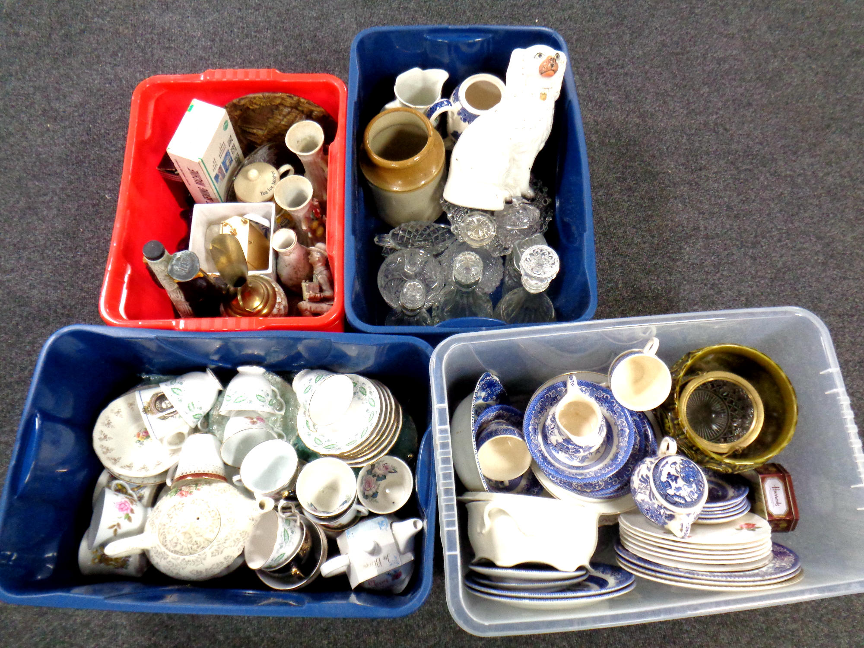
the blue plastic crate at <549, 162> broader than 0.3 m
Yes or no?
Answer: yes
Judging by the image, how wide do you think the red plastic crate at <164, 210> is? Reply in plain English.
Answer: I'd say 0.406 m.
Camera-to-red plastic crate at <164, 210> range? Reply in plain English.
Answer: It's roughly 1.120 m from the lens.
